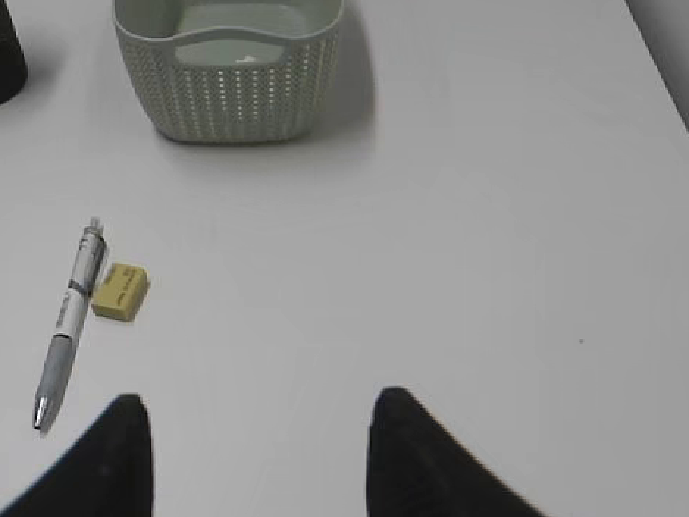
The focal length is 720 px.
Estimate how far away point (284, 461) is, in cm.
35.4
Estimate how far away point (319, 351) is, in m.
0.392
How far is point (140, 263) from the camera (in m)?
0.434
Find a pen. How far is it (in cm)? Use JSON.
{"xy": [66, 325], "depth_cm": 39.5}
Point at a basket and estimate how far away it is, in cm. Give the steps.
Pixel: (229, 37)
Opposite edges: (122, 58), (335, 58)
Apparent size = 335 − 122 = 213 px
True size ≈ 13.2 cm
Depth = focal length × true size / apparent size = 720 × 13.2 / 213 = 44.6 cm
